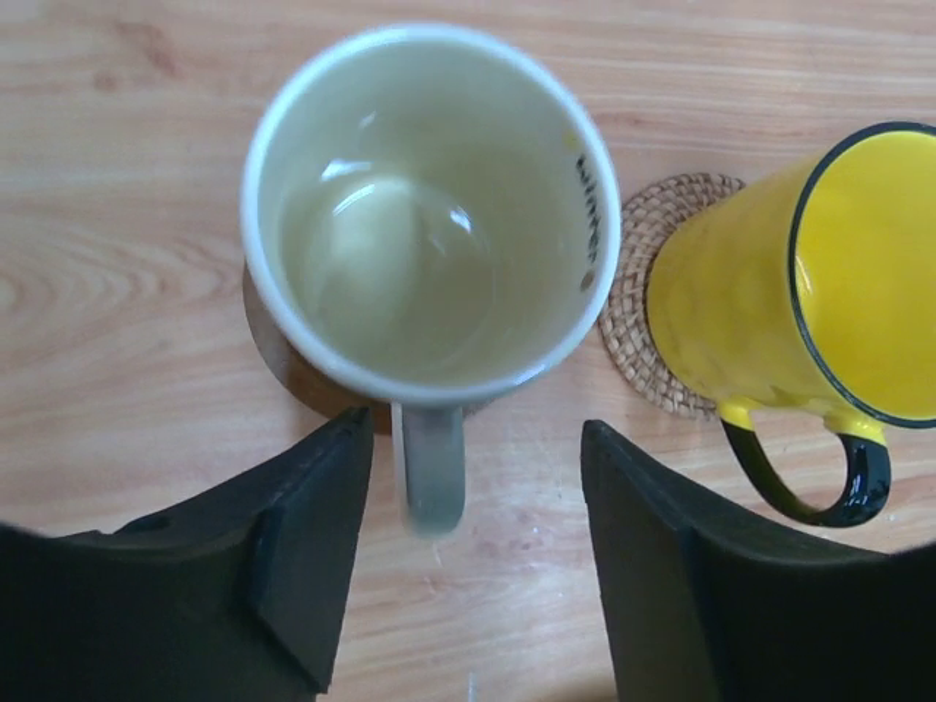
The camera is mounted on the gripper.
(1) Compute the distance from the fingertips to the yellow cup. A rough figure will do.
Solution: approx. 92 millimeters
